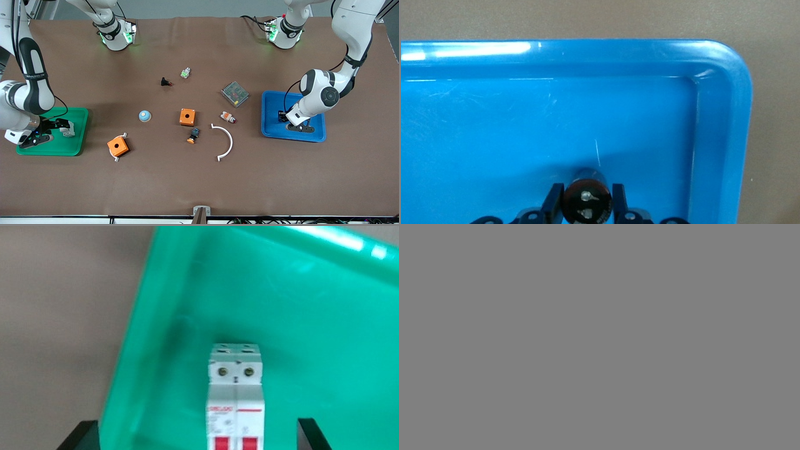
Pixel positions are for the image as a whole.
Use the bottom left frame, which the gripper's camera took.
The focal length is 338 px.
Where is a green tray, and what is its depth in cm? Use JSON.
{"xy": [201, 249], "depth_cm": 25.1}
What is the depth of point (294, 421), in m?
0.28
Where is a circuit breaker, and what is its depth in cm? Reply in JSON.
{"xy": [233, 406], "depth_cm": 20.9}
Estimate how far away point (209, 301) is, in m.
0.26
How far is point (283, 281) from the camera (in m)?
0.25
